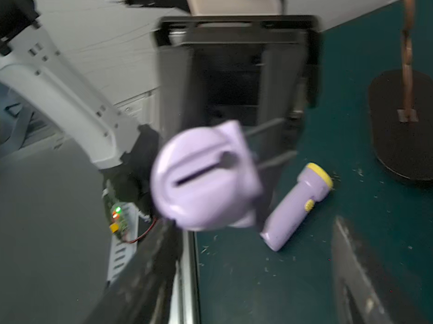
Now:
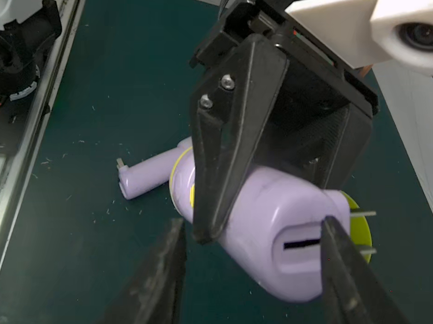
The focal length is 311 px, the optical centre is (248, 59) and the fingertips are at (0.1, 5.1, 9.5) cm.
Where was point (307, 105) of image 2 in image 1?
[252, 70]
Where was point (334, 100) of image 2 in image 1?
[258, 52]
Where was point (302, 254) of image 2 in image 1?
[199, 182]
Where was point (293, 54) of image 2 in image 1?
[194, 42]
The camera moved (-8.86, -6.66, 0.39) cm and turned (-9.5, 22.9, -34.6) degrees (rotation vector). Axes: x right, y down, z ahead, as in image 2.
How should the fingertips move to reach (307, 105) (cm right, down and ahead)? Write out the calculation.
Same point in image 1: (252, 70)
Lens distortion: small
Without the rotation = (252, 70) rotated by (9.5, -22.9, 34.6) degrees = (137, -19)
Parallax in x = 137 - 307 = -170 px
Pixels from centre = 137 - 248 = -111 px
Depth = (focal length × move right - pixels from centre × move ahead) / parallax = (311 × (-8.86) - (-111) × 0.39) / (-170) = (-2755.46 - (-43.29)) / (-170) = -2712.17 / (-170) = 16.0 cm
Right of the camera ≈ 3.1 cm
Down from the camera ≈ 2.2 cm
From the fingertips = (right, down, depth) - fingertips = (3.1, 2.2, 16.0) - (0.1, 5.1, 9.5) = (3.0, -2.9, 6.5) cm
Would closing now pinch that exact spot? no
